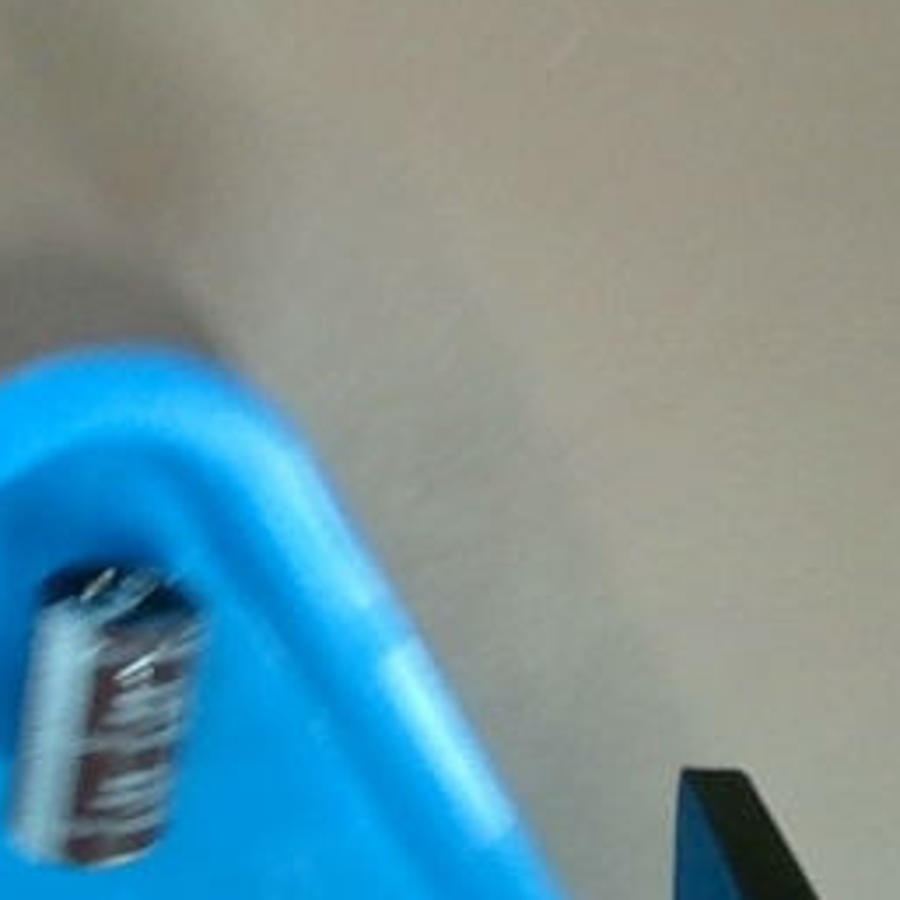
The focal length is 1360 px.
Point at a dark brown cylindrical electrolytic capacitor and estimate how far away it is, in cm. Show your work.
Location: (120, 632)
Opposite edges: (83, 862), (128, 568)
Apparent size = sqrt((128 - 83)^2 + (862 - 568)^2) = 297 px
Actual size: about 5.3 cm
Distance from the camera = focal length * actual size / apparent size = 1360 * 5.3 / 297 = 24.3 cm
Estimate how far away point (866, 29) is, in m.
0.26
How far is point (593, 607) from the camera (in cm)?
27.7
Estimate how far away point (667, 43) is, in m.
0.25
